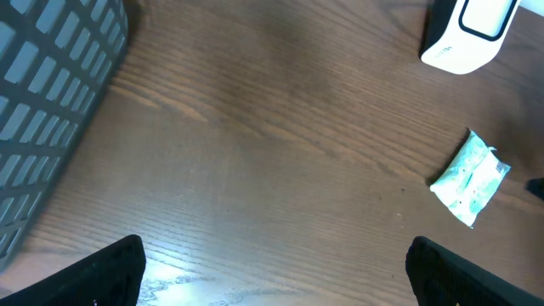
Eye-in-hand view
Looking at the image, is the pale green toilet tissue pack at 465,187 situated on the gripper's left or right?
The pale green toilet tissue pack at 465,187? right.
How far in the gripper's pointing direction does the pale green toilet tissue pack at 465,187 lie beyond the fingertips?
11.5 in or so.
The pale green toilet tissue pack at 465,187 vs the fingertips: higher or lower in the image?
The pale green toilet tissue pack at 465,187 is higher in the image.
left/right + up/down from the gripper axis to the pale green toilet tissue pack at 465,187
The gripper should go 11.8 in to the right and 6.4 in down.
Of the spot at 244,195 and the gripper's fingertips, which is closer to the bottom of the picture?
The gripper's fingertips are closer to the bottom edge than the spot at 244,195.
